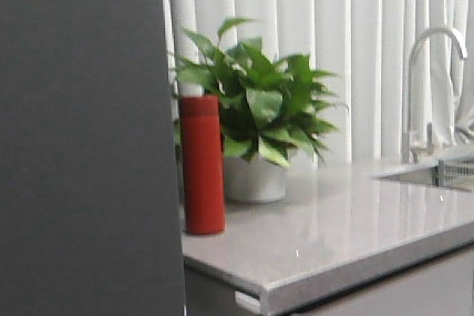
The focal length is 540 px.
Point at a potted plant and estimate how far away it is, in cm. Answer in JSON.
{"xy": [254, 105], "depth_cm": 104.1}
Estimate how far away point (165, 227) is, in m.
0.559
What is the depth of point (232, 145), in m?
1.076
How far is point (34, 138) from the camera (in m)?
0.466
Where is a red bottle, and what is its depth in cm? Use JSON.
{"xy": [203, 162], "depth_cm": 90.8}
